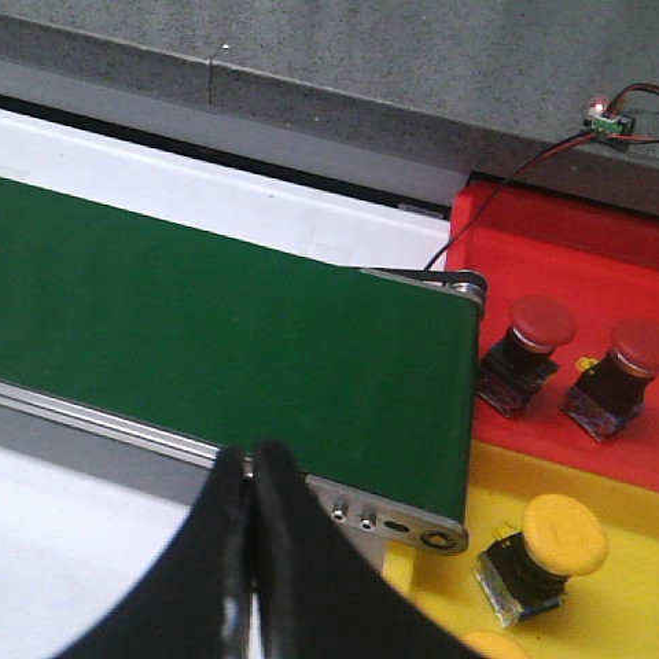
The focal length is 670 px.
Query: Suppose the yellow tray @ <626, 610> moved straight down the image without any sideways drift. Would it end up in the left half of the frame?
Result: no
Query: If this photo were printed on thin paper and viewed from the back against a light, which side would the yellow tray @ <626, 610> be on, left or right?
Result: left
